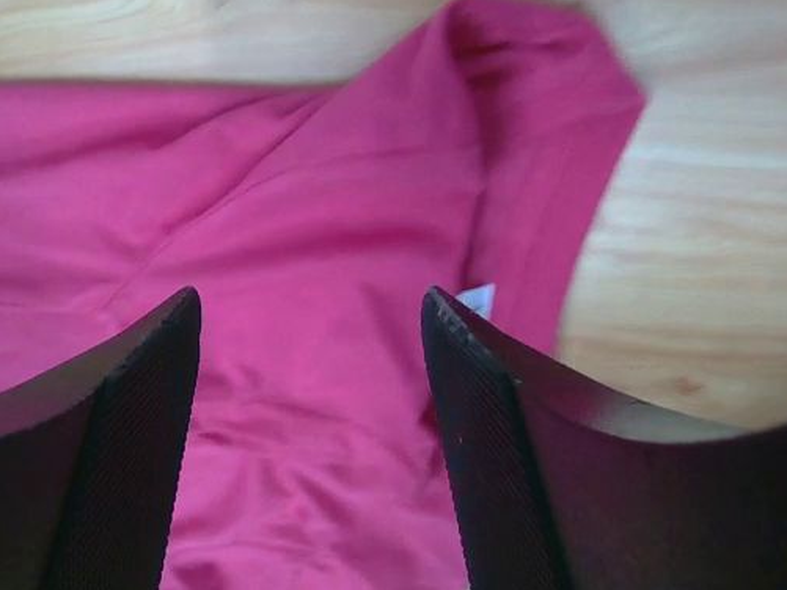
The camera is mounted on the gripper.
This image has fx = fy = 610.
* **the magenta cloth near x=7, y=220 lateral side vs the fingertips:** left
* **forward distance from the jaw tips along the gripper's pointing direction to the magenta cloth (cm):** 11
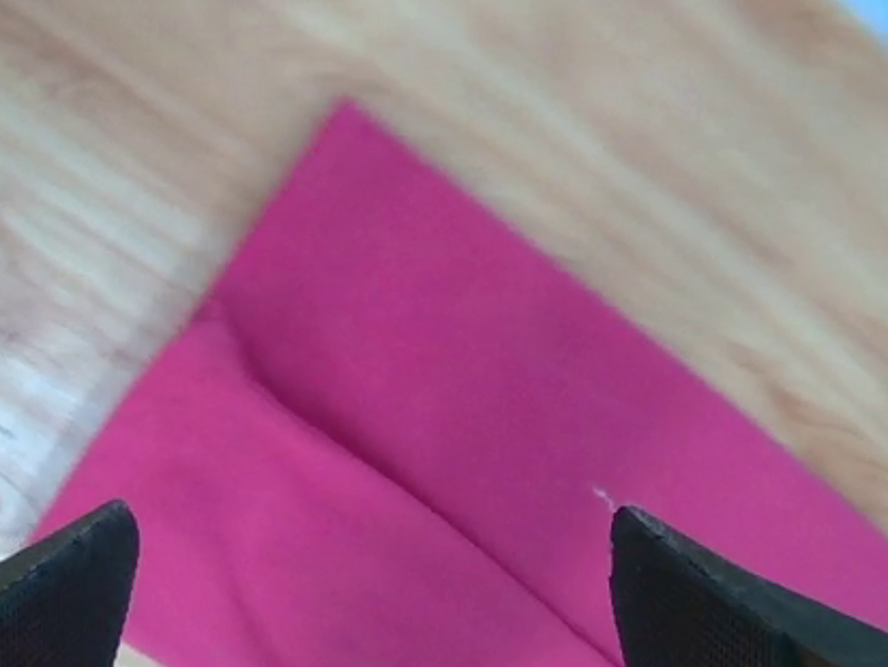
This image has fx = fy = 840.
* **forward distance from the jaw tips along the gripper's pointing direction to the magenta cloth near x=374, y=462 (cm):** 10
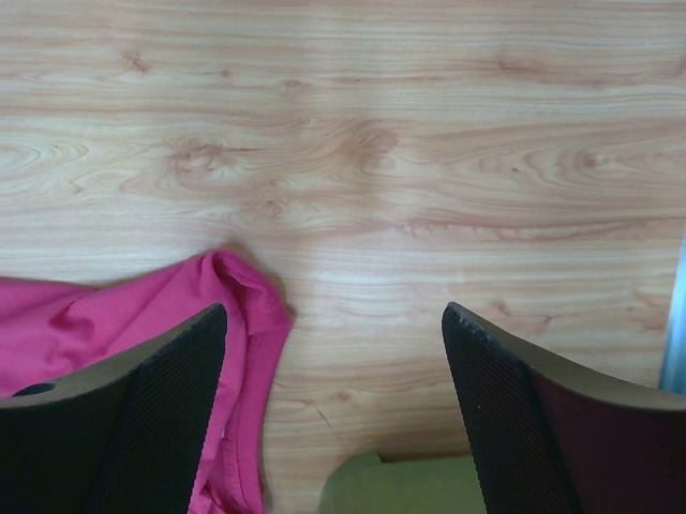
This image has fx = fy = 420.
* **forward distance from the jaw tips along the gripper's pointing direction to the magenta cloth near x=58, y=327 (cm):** 6
